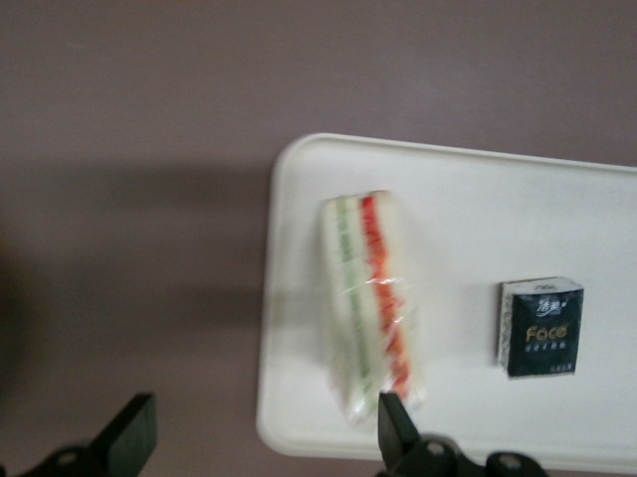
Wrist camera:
> What's the distance from my viewpoint to the tray at pixel 467,199 in millimeters? A rough figure will do. Digits only.
291
> Could you estimate how far the dark packet at pixel 539,326 is from the camera in millimeters? A rough figure will do. Digits only.
300
> Find the depth of the spot at pixel 123,86. Give it in millimeters. A rough figure will do. Digits only.
265
> Quick one: depth of the spot at pixel 522,420 in millimeters? A rough figure will do. Digits only.
341
> I'm checking: the spot at pixel 427,65 further than 400 mm from the camera?
Nope.
> Tell me the distance between the camera and the spot at pixel 282,352. Give it in millimeters. A rough figure will do. Digits only.
313
> dist the spot at pixel 427,65 to the dark packet at pixel 539,326 in millimeters? A rough figure will do. Digits only.
215
> Give me the depth of the spot at pixel 204,436. Give it in millimeters. A rough figure will do. Digits only.
335
